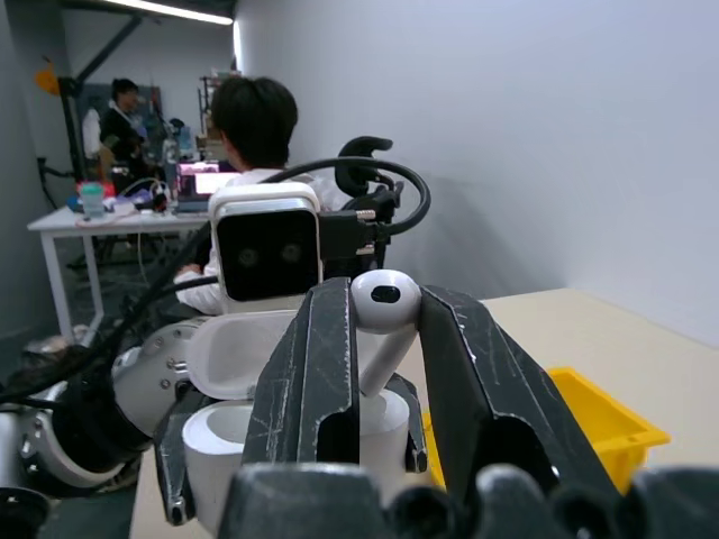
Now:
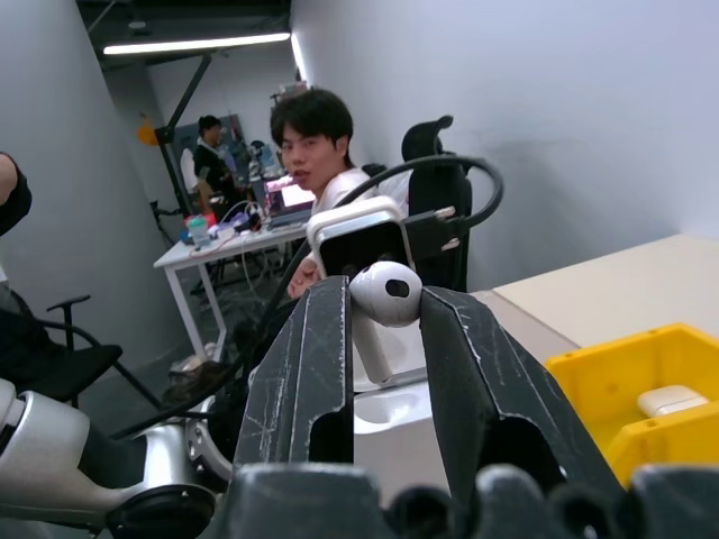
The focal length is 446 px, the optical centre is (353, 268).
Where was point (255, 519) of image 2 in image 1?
on the gripper
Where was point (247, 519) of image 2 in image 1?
on the gripper
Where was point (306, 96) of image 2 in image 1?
[243, 79]
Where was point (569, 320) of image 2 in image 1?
hidden
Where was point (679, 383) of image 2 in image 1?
hidden
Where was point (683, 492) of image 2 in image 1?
on the gripper
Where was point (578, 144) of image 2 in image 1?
[495, 189]
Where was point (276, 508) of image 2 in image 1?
on the gripper
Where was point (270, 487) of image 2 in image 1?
on the gripper
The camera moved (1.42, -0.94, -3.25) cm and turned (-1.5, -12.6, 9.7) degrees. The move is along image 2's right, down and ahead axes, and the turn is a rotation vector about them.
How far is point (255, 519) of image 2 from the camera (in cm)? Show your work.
In image 1: it moves with the camera, so can't triangulate
Depth by eye ≈ 4.4 cm
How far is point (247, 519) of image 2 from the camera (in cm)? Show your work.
In image 1: it moves with the camera, so can't triangulate
Depth by eye ≈ 4.4 cm
